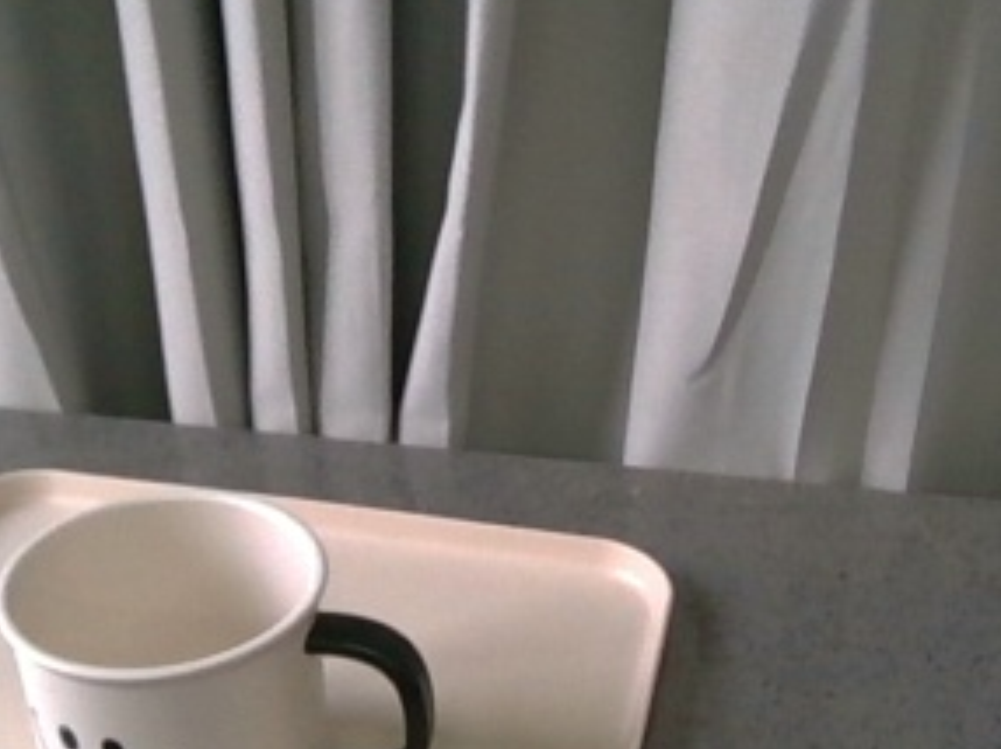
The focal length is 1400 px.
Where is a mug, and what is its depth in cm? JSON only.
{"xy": [166, 631], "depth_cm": 45.0}
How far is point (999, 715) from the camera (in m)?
0.486
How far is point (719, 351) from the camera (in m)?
0.579
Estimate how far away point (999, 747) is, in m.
0.472
